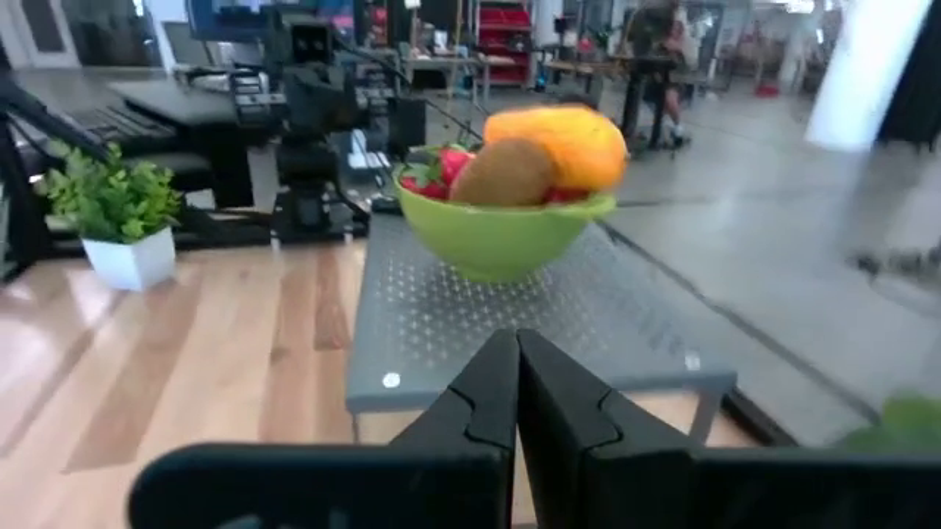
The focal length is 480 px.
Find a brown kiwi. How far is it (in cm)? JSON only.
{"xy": [505, 181], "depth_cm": 30.0}
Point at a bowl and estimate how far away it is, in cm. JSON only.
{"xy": [494, 241], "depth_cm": 30.8}
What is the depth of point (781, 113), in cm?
547.7
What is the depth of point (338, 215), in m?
0.762
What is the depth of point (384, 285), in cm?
35.1
